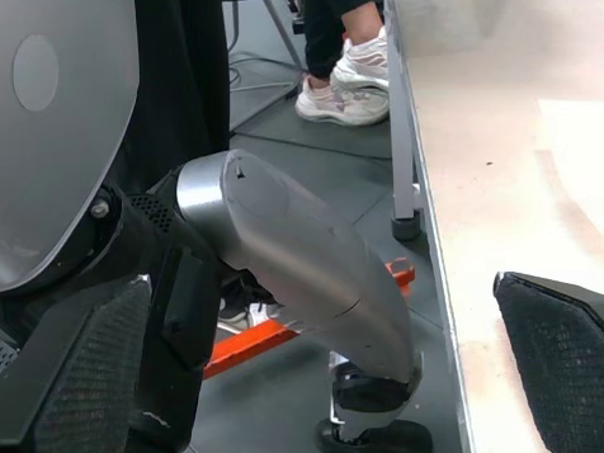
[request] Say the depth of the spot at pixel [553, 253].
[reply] 13.0 centimeters
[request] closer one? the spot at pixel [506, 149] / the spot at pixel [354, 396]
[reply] The spot at pixel [506, 149]
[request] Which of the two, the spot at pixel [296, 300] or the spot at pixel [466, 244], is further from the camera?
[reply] The spot at pixel [296, 300]
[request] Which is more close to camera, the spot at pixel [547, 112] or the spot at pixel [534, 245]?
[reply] The spot at pixel [534, 245]
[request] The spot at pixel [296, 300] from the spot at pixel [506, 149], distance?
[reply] 26.2 centimeters
